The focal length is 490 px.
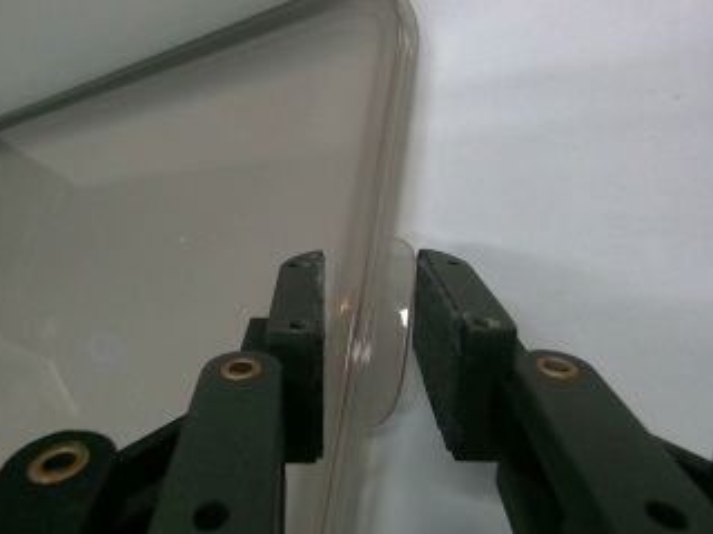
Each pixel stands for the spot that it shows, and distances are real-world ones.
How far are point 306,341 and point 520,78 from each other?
94 millimetres

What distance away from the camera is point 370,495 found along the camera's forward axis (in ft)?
0.286

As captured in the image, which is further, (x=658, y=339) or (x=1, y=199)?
(x=1, y=199)

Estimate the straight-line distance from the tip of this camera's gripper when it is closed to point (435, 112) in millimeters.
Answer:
57

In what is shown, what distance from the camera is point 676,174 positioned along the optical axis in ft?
0.329

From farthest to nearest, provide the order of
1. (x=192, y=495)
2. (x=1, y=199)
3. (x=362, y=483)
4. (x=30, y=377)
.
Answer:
(x=1, y=199) → (x=30, y=377) → (x=362, y=483) → (x=192, y=495)

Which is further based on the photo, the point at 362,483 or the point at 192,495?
the point at 362,483

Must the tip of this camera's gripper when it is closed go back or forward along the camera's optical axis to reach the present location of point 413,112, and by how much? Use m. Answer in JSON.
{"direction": "forward", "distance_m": 0.026}

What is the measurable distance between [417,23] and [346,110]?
3.6 cm

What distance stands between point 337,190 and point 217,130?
0.073 meters

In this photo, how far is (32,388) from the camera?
17.1 centimetres

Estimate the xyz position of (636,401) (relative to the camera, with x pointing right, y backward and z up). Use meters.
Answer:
(0.050, -0.088, -0.024)

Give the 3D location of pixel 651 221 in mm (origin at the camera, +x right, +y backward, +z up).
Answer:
(58, -99, 9)

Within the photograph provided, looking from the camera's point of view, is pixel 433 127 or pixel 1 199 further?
pixel 1 199

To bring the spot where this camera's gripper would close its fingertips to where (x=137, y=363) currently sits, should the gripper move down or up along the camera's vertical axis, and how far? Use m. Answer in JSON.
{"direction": "down", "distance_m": 0.024}

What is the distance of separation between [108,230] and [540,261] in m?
0.160

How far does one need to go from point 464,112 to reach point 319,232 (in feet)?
0.165

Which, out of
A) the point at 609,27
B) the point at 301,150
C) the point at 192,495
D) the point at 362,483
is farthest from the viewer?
the point at 301,150

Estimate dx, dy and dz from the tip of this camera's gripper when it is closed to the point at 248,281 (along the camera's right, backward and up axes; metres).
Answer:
(-0.033, -0.021, 0.002)

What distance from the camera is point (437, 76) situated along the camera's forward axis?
13.9cm

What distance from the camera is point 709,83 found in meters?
0.104

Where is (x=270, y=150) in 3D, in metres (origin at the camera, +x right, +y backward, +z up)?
(-0.029, -0.159, 0.039)

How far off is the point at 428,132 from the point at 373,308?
5.8 cm

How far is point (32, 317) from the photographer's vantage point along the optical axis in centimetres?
18.9

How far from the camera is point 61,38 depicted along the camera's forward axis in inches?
8.10

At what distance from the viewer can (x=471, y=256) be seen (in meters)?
0.113

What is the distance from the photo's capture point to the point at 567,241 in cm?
10.5
